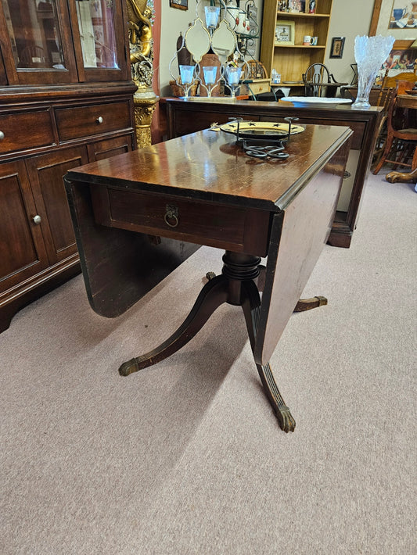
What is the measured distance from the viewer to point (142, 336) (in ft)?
4.81

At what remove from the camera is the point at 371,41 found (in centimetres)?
189

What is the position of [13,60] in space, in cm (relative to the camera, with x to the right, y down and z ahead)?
(-70, -78, 125)

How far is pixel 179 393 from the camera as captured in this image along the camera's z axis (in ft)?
3.97

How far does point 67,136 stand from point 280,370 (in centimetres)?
135

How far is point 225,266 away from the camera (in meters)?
1.23

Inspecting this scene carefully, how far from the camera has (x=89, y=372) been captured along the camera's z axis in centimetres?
129

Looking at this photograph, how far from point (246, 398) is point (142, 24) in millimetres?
2069

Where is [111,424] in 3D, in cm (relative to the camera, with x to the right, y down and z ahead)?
(-31, 46, 110)

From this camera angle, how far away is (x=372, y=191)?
3383mm

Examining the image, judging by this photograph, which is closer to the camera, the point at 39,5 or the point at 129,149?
the point at 39,5

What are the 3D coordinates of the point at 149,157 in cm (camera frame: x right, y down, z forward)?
(-18, -36, 104)

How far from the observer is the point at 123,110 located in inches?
72.8

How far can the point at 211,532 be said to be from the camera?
842 mm

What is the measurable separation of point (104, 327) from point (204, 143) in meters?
0.87

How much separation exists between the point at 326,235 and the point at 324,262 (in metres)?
0.60

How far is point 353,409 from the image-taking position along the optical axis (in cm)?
117

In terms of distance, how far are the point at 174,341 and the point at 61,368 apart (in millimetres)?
438

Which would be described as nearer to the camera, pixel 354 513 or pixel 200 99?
pixel 354 513

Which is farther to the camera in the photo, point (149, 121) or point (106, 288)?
point (149, 121)

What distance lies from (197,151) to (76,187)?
411mm

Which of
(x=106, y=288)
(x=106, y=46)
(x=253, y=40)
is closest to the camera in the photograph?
(x=106, y=288)

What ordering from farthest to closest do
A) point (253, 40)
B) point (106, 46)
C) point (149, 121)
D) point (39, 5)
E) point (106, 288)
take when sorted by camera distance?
point (253, 40)
point (149, 121)
point (106, 46)
point (39, 5)
point (106, 288)
